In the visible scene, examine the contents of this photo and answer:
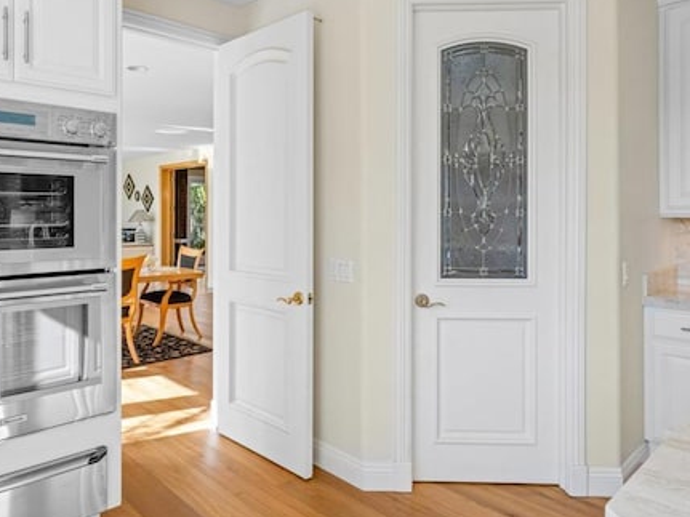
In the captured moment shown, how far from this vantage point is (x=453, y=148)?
2.75 m

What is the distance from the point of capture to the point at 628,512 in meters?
0.81

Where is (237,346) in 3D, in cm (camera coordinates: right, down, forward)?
(-61, 49, 320)

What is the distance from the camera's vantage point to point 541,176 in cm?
272

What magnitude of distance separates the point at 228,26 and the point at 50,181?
5.78ft

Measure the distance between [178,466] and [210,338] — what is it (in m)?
3.04

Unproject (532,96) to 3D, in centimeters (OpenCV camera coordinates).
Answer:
(88, -76, 270)

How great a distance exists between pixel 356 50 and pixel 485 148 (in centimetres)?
78

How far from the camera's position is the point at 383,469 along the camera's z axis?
8.97 ft

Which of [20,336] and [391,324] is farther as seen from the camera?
[391,324]

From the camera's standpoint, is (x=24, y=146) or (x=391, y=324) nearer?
(x=24, y=146)

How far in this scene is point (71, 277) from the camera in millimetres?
2006

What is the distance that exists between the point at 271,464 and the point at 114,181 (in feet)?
5.55

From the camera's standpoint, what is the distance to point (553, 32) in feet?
8.76

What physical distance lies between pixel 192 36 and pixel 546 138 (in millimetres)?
1978

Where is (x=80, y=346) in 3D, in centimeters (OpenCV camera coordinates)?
(-98, 32, 206)

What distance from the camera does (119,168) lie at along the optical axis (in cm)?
211

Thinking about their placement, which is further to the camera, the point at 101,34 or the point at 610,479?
the point at 610,479

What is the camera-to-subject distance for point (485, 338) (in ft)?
9.11

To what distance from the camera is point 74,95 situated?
1.97 meters

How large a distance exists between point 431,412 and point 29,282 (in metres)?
1.86
